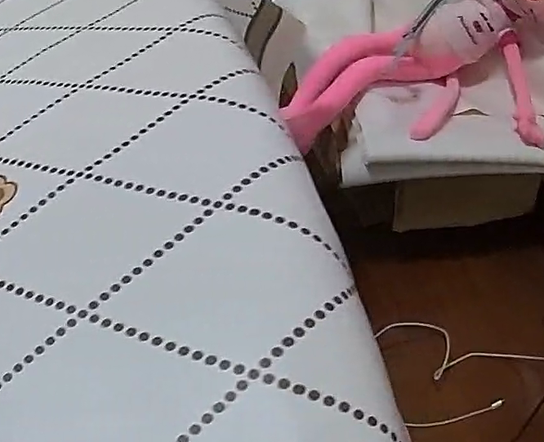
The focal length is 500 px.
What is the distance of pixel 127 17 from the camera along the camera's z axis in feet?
0.91

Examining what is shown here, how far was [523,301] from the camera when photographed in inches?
25.50

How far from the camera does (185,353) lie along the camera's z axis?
0.15 metres

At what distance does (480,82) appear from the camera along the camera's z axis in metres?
0.64

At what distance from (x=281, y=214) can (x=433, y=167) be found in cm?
40.9

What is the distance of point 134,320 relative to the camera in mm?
154

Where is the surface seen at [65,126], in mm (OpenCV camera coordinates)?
(-92, -47, 217)

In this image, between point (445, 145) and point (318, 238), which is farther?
point (445, 145)

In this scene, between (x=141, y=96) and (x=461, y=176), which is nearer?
(x=141, y=96)

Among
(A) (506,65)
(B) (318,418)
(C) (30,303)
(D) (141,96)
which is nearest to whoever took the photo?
(B) (318,418)

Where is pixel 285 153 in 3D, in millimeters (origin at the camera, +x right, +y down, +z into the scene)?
(6, -28, 203)

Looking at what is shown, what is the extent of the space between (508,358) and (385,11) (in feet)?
1.72

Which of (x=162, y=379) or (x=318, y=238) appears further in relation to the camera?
(x=318, y=238)

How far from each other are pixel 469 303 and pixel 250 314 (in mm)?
566

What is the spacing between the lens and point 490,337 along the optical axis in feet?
2.02

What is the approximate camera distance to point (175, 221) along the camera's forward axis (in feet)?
0.59

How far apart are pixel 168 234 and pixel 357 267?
524 mm

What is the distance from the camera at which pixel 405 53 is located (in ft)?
2.05

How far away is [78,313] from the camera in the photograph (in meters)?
0.16

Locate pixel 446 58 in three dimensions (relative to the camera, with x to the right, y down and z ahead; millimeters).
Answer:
(234, -227, 626)

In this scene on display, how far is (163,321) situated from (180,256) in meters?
0.03

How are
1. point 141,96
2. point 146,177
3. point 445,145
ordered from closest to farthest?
point 146,177 < point 141,96 < point 445,145

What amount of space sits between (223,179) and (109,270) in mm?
55
